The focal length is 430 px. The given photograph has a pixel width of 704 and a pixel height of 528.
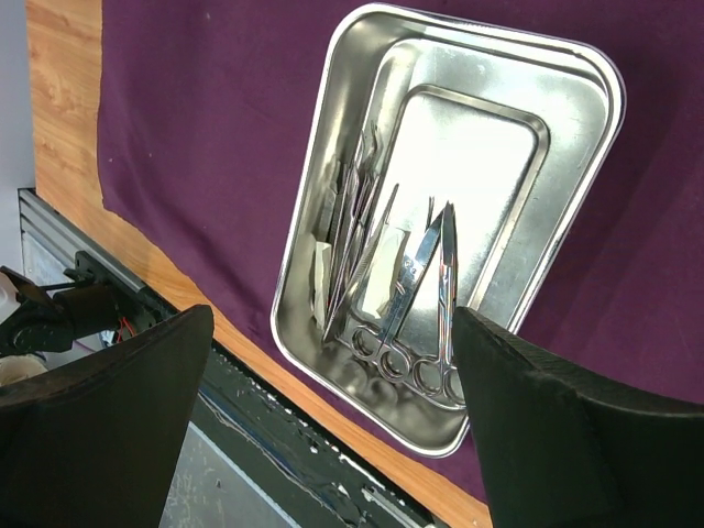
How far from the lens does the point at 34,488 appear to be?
0.220 feet

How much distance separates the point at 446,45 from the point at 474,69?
0.023 metres

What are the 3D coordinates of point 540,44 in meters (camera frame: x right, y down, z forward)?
(0.085, -0.096, 0.188)

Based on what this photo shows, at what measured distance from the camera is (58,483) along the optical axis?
0.236 feet

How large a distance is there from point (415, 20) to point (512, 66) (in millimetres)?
60

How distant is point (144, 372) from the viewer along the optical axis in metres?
0.101

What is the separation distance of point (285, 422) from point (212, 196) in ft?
0.747

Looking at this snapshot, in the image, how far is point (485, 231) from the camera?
0.851ft

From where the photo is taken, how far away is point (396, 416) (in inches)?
11.53

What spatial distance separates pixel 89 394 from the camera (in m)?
0.080

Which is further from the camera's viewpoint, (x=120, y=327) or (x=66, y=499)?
(x=120, y=327)

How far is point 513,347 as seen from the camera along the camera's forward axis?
0.343ft

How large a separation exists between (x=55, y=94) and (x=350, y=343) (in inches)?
20.61

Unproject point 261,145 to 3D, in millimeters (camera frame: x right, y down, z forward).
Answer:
(-72, -95, 352)

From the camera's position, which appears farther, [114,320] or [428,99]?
[114,320]

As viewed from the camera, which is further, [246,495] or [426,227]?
[246,495]

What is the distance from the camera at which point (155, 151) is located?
43.6 centimetres
